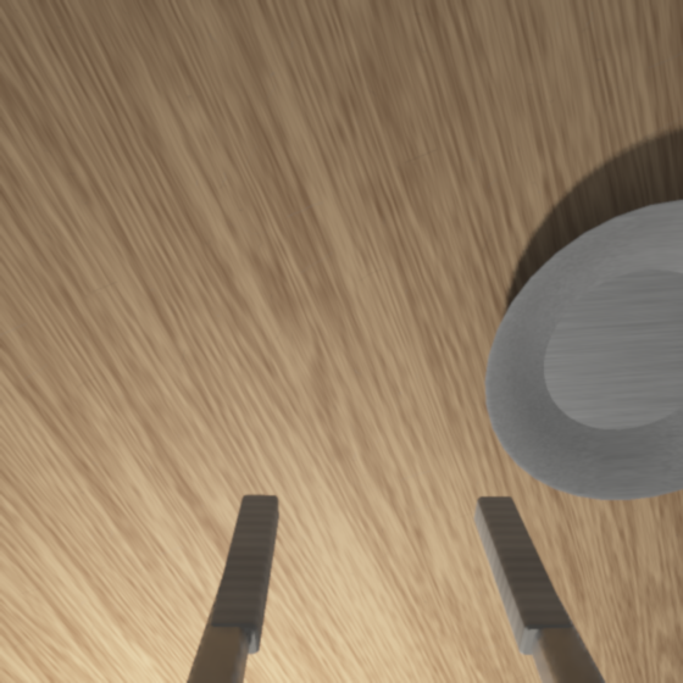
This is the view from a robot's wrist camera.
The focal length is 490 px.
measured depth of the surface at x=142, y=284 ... 26.7 cm
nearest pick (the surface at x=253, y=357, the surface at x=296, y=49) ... the surface at x=296, y=49
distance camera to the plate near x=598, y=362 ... 27.9 cm
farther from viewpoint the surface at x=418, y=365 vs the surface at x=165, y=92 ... the surface at x=418, y=365
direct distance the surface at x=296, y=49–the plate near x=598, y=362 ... 23.0 cm
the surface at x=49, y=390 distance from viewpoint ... 29.4 cm
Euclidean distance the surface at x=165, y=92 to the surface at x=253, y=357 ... 14.2 cm
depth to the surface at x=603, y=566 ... 34.9 cm
